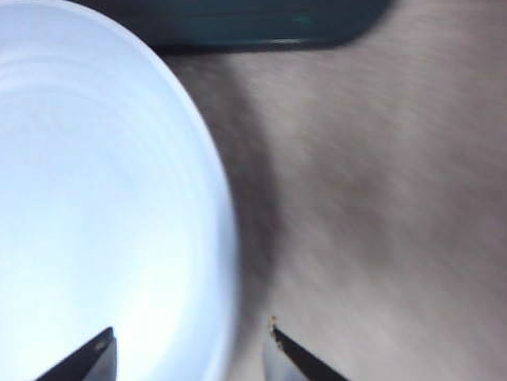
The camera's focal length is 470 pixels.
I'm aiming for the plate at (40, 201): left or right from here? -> Left, no doubt.
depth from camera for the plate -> Approximately 210 millimeters.
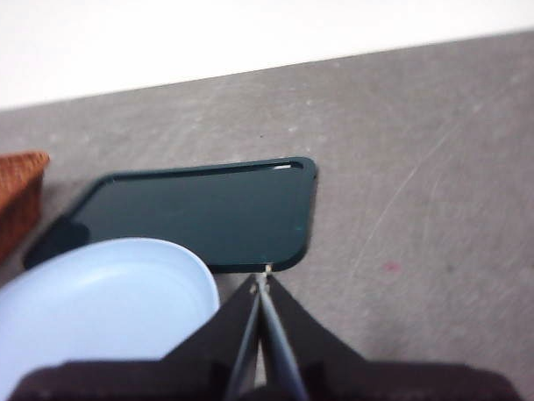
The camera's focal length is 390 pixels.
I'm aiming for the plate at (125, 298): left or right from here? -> Left, no doubt.
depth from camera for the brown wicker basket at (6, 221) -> Approximately 369 millimeters.
